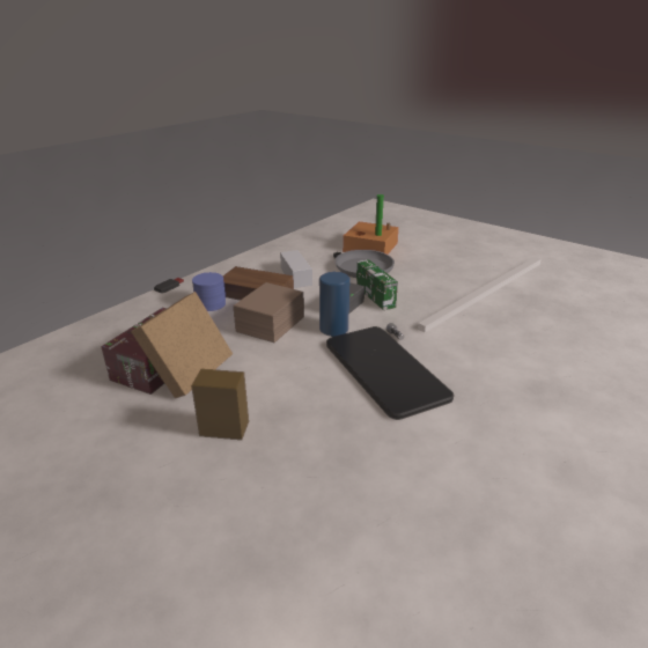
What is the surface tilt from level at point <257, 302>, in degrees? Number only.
0
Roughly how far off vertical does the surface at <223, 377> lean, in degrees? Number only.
90
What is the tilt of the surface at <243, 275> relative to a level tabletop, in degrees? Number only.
0
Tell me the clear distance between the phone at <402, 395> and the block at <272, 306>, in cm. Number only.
6
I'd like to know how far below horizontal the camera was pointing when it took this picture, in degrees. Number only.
30
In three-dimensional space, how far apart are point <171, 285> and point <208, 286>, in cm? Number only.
10
